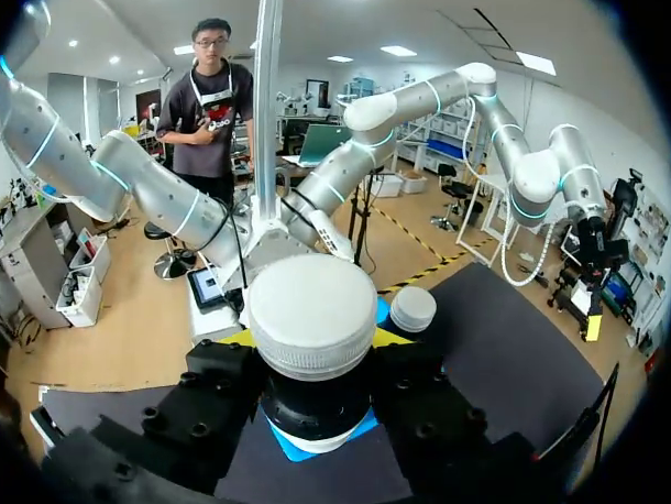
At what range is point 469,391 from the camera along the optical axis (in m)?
0.301

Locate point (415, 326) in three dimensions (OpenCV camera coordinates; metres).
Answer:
(0.070, 0.065, 0.187)

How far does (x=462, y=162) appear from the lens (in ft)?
11.380

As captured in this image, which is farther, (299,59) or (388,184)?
(299,59)

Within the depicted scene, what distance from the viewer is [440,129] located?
378.8 centimetres

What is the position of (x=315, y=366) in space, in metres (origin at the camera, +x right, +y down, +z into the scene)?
(-0.006, 0.034, 0.063)

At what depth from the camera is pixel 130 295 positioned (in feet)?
3.825

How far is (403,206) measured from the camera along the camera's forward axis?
2.677m

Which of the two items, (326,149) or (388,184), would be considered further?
(388,184)

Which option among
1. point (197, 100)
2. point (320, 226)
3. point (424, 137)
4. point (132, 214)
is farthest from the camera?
point (424, 137)

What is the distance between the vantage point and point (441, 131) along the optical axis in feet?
12.416

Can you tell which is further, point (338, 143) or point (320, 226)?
point (338, 143)

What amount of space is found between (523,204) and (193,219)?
2.251ft

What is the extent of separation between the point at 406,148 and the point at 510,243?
117.89 inches

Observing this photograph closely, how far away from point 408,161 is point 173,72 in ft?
18.413

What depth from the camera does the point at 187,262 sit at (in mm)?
1458

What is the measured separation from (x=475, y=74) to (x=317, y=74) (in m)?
6.128

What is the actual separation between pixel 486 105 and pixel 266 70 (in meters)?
0.568

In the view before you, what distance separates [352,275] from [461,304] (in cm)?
49.6

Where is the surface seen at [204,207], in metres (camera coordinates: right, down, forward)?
(-0.283, -0.094, 0.439)

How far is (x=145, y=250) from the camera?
1.573 metres

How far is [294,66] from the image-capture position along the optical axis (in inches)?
177.09

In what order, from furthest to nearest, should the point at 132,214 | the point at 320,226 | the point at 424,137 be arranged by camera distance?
the point at 424,137 > the point at 132,214 > the point at 320,226
